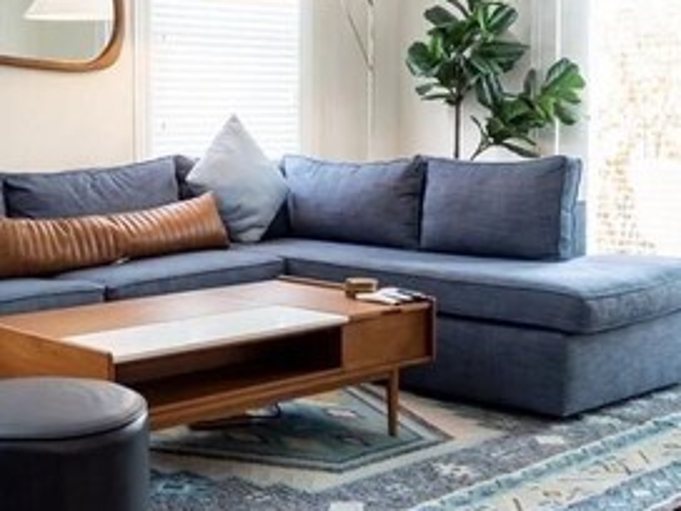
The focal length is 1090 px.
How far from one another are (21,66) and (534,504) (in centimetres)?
289

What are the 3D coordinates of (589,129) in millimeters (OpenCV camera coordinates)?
(1266, -664, 5865)

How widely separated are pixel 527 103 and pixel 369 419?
2.54 m

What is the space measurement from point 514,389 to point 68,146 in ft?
7.57

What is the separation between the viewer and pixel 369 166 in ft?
16.3

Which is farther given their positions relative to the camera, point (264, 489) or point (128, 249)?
point (128, 249)

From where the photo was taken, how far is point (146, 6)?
5152mm

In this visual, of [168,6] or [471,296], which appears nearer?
[471,296]

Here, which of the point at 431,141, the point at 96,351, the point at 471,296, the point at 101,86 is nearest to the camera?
the point at 96,351

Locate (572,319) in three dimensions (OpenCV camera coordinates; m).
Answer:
(0.73, 0.20, 3.70)

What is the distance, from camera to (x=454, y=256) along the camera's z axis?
14.6 feet

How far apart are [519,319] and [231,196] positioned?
1.58m

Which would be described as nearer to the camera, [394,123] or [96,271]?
[96,271]

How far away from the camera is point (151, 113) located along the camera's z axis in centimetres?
526

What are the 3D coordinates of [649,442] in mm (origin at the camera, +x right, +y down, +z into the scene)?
(933, 564, 3625)

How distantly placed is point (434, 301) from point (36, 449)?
195 cm

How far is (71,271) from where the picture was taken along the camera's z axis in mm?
4082

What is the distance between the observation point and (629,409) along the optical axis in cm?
398

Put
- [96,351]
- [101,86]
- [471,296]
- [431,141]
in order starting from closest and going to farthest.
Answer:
[96,351], [471,296], [101,86], [431,141]

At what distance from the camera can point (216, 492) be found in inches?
118

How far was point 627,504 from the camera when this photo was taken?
3054 mm

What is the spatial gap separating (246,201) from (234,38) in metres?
1.16

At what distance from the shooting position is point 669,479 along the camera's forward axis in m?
3.27
